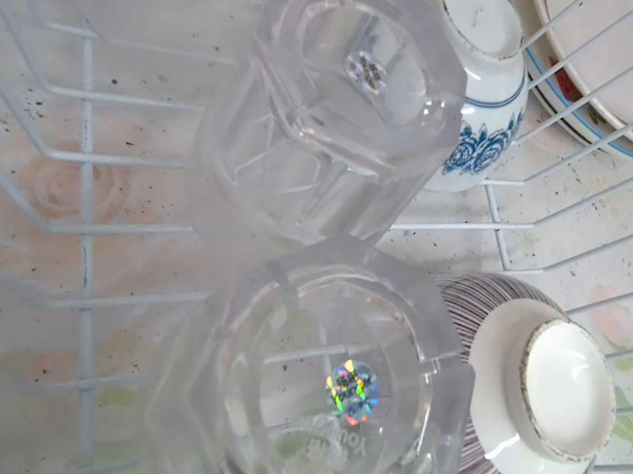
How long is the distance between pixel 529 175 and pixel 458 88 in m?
0.189

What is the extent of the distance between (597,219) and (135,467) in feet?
1.010

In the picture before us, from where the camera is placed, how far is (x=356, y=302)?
4.64 inches

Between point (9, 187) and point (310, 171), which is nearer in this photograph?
point (310, 171)

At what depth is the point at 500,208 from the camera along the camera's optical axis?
0.290 m

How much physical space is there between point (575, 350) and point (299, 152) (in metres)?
0.126

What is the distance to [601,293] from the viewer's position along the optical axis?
29.7 centimetres

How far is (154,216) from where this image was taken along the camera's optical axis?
22.6cm

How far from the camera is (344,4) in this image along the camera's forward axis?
5.75 inches

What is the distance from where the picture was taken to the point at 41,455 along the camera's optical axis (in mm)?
190

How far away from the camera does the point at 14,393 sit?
0.193 m

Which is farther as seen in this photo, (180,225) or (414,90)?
(180,225)

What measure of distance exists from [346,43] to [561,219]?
0.230 metres

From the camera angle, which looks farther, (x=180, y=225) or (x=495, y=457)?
(x=180, y=225)

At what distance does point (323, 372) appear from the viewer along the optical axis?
11.2 cm

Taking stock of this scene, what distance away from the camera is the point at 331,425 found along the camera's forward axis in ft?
0.359

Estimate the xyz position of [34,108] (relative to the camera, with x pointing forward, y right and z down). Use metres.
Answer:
(0.226, -0.109, -0.048)

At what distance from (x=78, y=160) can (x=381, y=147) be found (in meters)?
0.136

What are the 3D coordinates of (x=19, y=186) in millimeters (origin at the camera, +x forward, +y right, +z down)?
(216, -109, -18)

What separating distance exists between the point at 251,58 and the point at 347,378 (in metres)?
0.084

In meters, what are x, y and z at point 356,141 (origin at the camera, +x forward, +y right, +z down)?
(0.138, 0.012, -0.025)
